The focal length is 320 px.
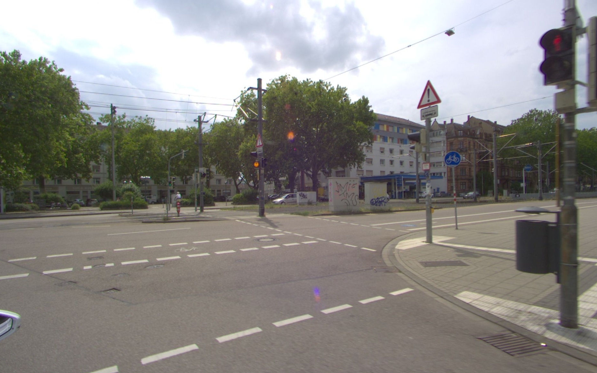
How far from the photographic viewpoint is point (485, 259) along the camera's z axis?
6.92 m

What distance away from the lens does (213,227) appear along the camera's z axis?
13.2 m

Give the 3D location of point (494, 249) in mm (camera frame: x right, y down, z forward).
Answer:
(4915, 1523, 7856)

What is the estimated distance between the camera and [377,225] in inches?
550

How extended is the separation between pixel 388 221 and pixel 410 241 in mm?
6316

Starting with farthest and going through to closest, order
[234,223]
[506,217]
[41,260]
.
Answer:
1. [506,217]
2. [234,223]
3. [41,260]

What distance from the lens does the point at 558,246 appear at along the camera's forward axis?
3607 millimetres

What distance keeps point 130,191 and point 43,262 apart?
3416cm

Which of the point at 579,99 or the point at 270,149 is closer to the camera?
the point at 579,99

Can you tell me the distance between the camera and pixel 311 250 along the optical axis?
8354 millimetres

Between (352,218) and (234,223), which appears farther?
(352,218)

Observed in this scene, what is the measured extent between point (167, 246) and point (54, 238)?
15.6 ft

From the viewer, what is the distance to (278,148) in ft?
163

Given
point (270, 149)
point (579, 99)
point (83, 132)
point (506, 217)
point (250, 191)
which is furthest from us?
point (83, 132)

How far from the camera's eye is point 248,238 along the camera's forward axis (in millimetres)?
10460

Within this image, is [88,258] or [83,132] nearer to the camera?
[88,258]

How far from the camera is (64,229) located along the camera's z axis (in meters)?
13.2

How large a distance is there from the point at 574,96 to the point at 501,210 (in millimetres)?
22937

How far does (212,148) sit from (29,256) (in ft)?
237

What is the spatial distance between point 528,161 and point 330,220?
80077 millimetres

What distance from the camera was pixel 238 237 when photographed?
34.8 ft

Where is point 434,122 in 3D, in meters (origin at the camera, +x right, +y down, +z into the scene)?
(3.99, -1.80, 9.24)

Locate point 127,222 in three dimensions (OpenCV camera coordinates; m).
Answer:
(-8.31, 1.71, 15.38)
